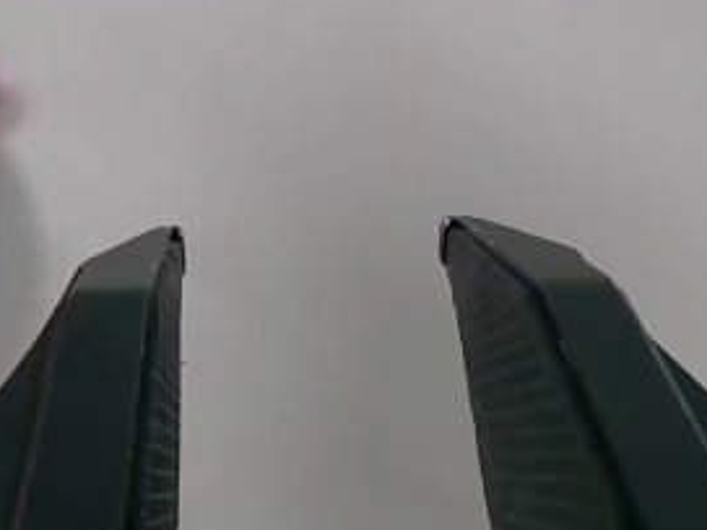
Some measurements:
depth of point (x=482, y=352) (cm)	9
distance camera to point (x=669, y=484) (cm)	7
point (x=458, y=245) distance to camera (cm)	10
dist point (x=482, y=352) to point (x=92, y=411) (cm)	4
point (x=593, y=307) depth (cm)	8
point (x=92, y=411) z-depth (cm)	7
